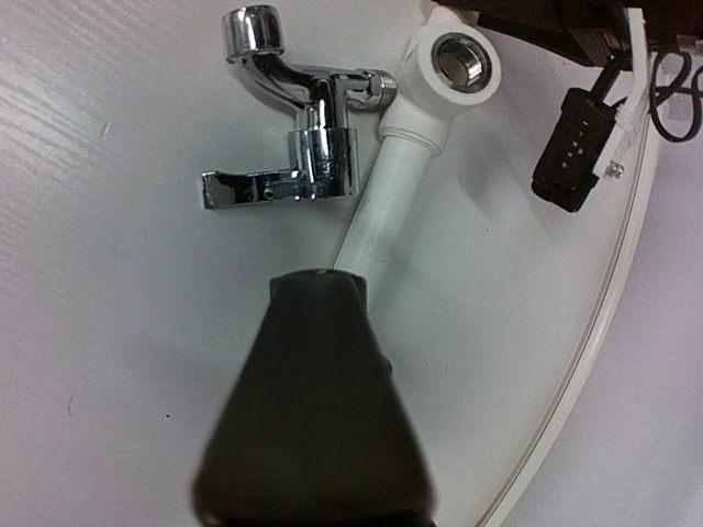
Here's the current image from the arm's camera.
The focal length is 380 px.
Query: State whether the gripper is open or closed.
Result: I can't tell, because no separate fingers or jaws can be made out on the dark tool in view.
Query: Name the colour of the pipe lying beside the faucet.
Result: The pipe is white.
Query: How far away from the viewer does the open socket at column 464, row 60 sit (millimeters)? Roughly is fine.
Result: 154 millimeters
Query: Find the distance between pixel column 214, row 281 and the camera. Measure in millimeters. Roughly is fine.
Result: 164 millimeters
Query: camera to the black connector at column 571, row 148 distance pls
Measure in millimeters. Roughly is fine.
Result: 136 millimeters
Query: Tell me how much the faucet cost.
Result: Can't tell from the photo.
